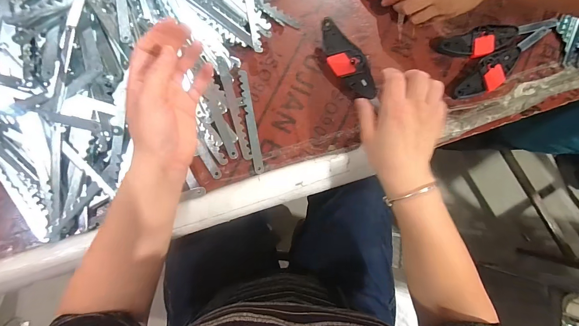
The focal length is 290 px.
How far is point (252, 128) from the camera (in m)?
0.406
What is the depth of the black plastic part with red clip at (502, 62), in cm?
43.5
